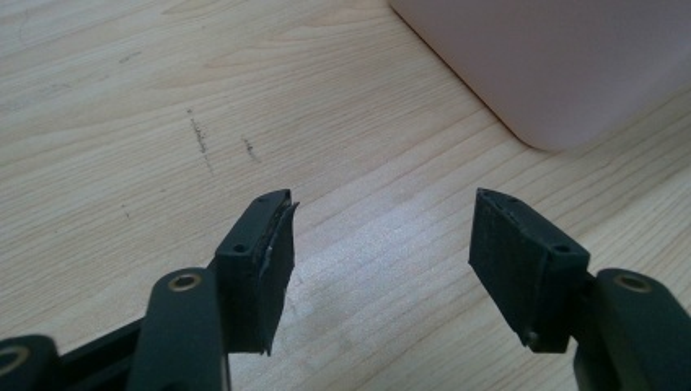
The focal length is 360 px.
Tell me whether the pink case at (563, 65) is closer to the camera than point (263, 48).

Yes.

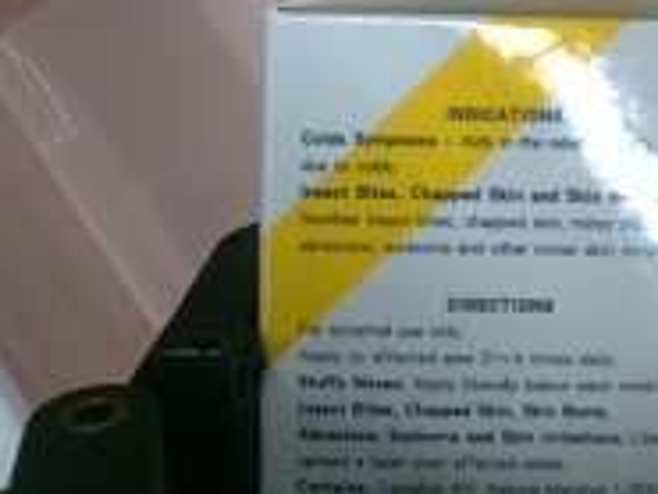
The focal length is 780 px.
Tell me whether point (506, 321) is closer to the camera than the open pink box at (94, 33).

Yes.

